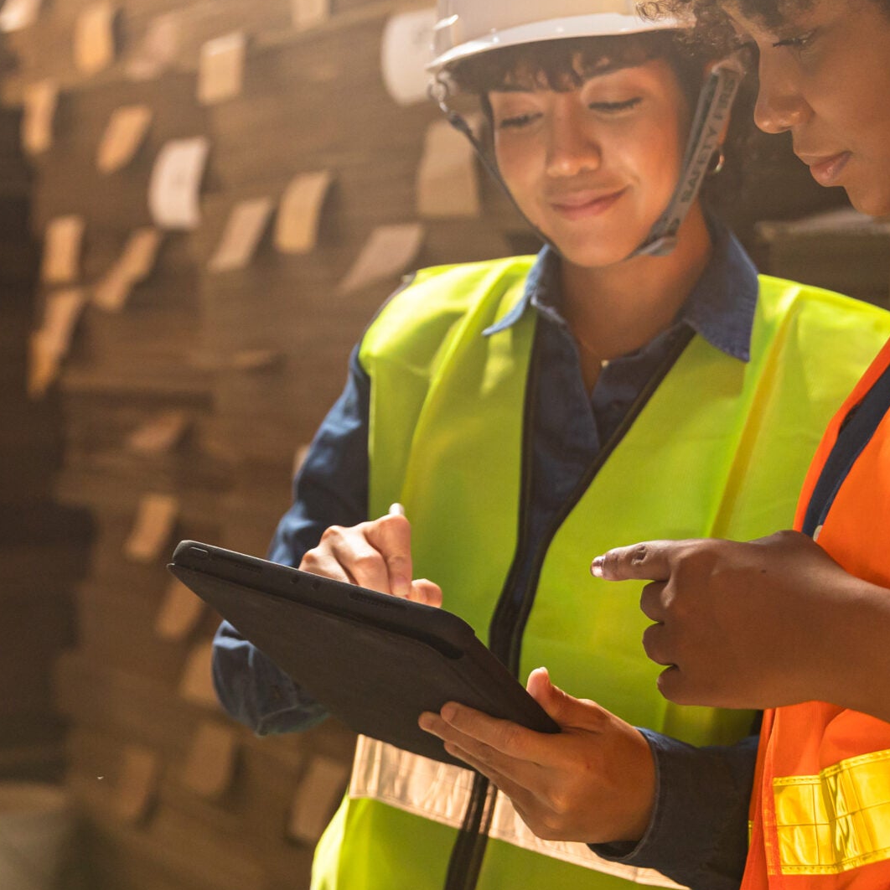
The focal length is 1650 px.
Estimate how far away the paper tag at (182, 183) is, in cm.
466.8
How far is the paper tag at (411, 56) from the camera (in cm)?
355.1
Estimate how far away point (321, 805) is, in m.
3.980
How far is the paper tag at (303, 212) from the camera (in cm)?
402.7
